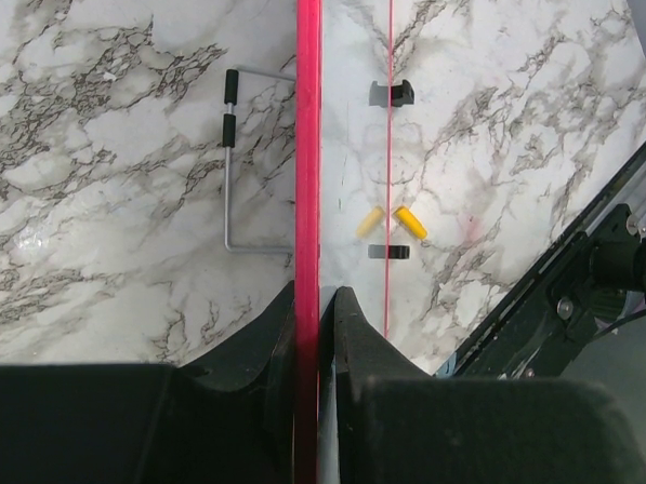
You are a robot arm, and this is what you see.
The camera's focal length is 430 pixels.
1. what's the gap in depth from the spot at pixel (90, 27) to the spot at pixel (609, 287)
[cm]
about 24.1 cm
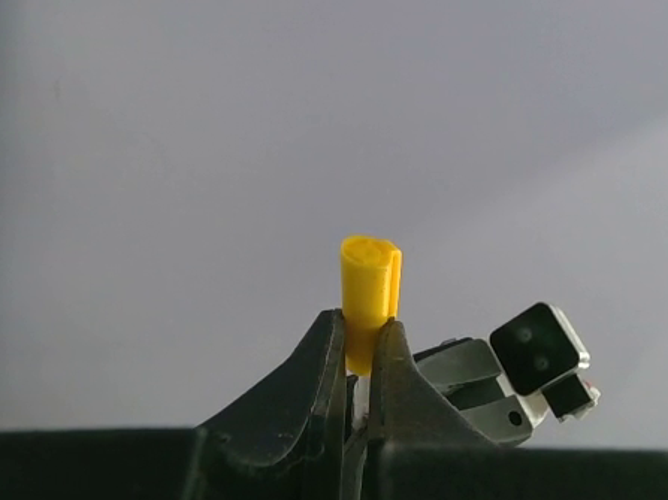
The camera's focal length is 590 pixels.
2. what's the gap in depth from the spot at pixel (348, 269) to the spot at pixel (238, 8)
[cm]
about 64.3 cm
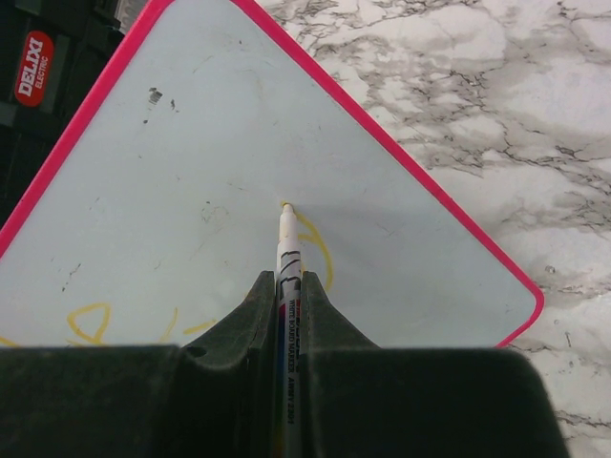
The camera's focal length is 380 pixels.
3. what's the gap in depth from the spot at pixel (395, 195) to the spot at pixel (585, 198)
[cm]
about 9.1 cm
